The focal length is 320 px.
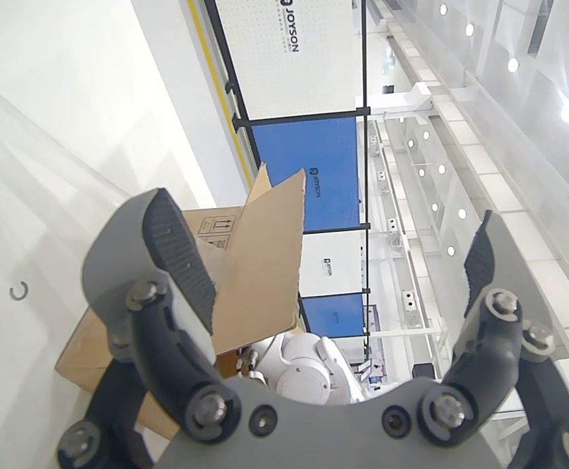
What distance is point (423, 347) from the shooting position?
19.822ft

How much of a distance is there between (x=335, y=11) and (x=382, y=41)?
6.50 m

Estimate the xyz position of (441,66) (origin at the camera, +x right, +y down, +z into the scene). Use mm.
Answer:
(3542, -3830, 6390)

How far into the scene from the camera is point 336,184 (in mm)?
3226

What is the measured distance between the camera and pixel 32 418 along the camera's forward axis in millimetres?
335

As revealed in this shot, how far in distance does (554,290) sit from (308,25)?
14.857ft

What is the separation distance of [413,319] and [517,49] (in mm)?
5213

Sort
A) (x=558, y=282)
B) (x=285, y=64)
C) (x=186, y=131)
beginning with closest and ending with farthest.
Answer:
(x=186, y=131) < (x=285, y=64) < (x=558, y=282)

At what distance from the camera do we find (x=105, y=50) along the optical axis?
43.8 centimetres

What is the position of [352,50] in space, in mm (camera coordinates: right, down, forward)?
(511, -1414, 2235)

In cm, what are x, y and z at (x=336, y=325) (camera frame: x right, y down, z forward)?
(88.7, 154.2, 546.9)

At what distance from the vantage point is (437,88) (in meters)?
6.24

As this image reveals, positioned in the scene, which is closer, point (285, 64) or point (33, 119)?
point (33, 119)

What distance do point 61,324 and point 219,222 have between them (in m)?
0.21

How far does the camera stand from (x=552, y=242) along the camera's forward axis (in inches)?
161.16

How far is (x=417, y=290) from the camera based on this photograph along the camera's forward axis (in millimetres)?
6309

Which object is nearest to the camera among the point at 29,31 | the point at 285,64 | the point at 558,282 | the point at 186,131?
the point at 29,31

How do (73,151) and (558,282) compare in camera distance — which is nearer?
(73,151)

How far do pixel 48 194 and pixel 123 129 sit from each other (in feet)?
0.53

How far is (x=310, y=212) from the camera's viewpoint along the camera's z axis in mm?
3553

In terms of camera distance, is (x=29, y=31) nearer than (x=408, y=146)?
Yes

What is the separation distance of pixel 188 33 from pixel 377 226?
557.1 centimetres

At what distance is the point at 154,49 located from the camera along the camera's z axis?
165.8cm
